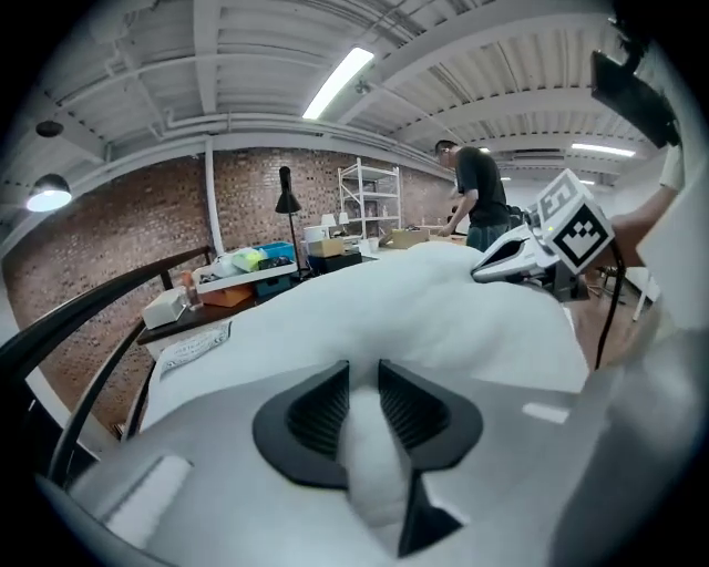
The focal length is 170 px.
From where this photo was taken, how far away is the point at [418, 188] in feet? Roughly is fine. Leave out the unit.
14

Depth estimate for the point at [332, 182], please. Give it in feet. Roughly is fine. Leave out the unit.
9

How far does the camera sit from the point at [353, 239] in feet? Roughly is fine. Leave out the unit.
8

